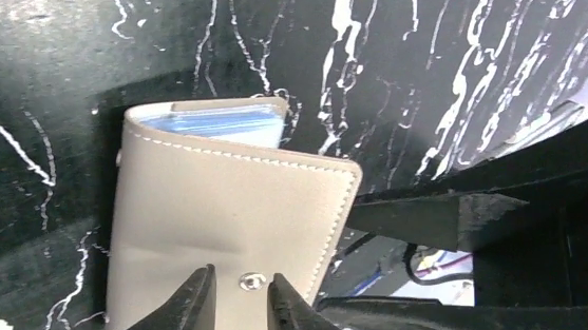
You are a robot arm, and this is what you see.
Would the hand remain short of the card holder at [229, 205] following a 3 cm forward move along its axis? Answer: No
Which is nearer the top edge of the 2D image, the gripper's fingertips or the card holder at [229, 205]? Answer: The card holder at [229, 205]
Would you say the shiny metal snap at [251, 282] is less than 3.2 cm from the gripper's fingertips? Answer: Yes
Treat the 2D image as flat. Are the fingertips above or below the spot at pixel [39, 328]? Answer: Above
